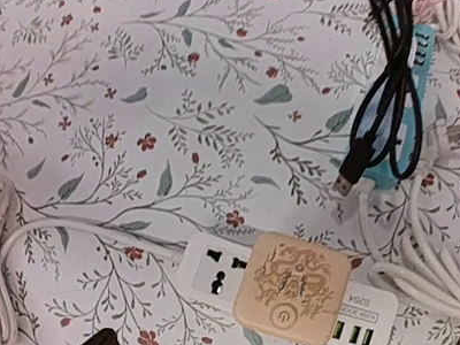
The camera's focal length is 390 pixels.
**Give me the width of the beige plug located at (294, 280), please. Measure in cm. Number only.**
5.5

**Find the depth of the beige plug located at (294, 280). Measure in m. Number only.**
0.205

